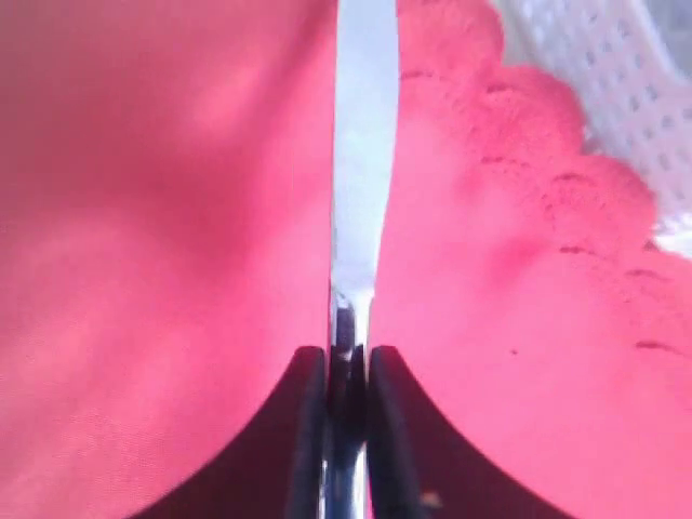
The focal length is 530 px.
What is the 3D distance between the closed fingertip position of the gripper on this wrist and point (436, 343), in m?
0.052

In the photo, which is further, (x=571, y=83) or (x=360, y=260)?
(x=571, y=83)

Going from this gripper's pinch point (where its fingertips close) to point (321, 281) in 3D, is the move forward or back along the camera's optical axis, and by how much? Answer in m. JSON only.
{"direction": "forward", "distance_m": 0.042}

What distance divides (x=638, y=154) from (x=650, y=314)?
49mm

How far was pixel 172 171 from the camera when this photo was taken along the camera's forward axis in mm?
161

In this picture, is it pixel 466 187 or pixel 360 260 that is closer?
pixel 360 260

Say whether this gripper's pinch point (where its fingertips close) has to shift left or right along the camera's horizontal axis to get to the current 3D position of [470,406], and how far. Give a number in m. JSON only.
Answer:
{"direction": "right", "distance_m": 0.039}

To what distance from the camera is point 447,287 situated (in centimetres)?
16.5

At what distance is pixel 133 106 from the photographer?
0.527ft

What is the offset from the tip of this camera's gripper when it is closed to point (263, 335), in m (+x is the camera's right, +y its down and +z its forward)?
(-0.023, -0.003, 0.039)

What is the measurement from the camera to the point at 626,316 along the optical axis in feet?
0.541

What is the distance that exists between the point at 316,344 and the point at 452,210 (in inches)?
2.32

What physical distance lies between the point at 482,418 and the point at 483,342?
0.023m

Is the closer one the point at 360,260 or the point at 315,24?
the point at 360,260

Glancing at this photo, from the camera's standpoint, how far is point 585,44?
156 millimetres

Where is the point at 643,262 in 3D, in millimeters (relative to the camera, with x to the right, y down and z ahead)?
(91, 7, 164)

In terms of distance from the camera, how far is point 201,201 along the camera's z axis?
0.161 meters

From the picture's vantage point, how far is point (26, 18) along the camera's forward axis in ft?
0.524

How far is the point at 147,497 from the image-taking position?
15.1cm

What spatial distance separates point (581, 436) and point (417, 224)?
0.081 m

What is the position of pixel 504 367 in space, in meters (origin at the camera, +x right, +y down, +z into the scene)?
(0.049, 0.040, 0.164)

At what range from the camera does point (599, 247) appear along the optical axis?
0.165 metres

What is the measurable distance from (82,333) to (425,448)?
11.5 cm

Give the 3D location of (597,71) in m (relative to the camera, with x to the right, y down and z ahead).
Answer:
(0.073, -0.048, 0.155)

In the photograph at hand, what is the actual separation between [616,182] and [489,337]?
61 millimetres
